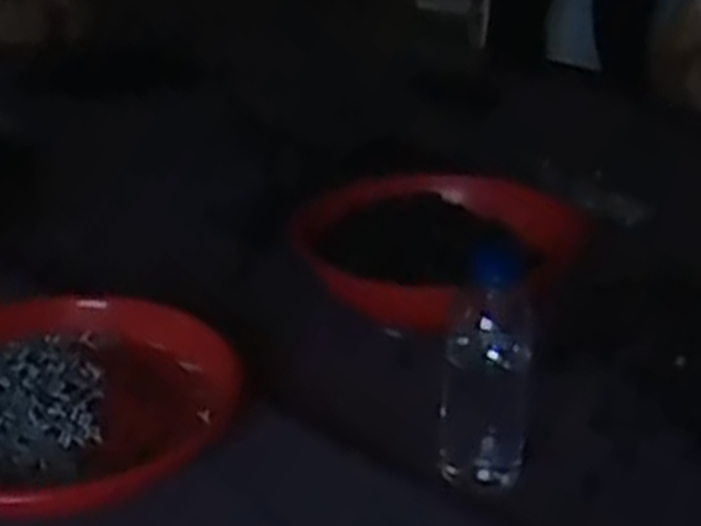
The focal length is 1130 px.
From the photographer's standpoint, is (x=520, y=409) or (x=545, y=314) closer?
(x=520, y=409)

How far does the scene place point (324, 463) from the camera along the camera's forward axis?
75.2 cm

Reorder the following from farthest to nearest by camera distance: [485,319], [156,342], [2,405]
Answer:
[156,342], [2,405], [485,319]

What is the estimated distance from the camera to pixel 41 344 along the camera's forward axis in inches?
34.39

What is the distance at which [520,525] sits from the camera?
27.95 inches

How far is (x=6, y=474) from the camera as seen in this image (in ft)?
2.403

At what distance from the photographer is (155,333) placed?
88.0 cm

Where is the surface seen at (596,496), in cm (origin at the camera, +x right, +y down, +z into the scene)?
(17.3, 16.4, 78.9)

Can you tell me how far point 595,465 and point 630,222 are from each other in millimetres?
400

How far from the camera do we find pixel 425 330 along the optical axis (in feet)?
2.930

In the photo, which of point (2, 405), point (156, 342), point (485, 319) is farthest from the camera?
point (156, 342)

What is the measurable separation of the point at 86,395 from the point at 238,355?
117 mm

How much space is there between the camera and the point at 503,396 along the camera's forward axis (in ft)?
2.582

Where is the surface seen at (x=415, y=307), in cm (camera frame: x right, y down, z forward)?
(5.1, 3.5, 89.0)

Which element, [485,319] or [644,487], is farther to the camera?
[644,487]

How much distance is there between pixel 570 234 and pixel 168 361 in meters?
0.389

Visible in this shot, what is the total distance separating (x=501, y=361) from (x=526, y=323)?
0.031 meters

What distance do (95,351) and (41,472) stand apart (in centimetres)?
15.2

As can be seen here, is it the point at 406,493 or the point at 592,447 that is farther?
the point at 592,447

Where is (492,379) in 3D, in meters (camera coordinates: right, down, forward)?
(0.099, 0.080, 0.779)

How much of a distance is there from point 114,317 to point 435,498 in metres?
0.308

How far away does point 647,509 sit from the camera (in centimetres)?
78.5

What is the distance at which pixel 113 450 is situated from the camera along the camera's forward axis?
74.8cm
